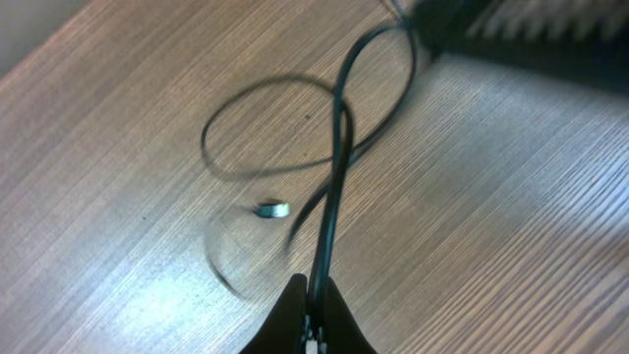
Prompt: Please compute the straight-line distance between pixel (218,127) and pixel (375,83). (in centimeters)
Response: 17.7 centimeters

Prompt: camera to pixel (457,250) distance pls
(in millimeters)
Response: 331 millimeters

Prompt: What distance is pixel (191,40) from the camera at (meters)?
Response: 0.350 meters

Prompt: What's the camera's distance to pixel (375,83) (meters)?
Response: 0.346 meters

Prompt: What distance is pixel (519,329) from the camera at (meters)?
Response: 0.324 meters

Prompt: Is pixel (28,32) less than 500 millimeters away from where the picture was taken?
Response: Yes

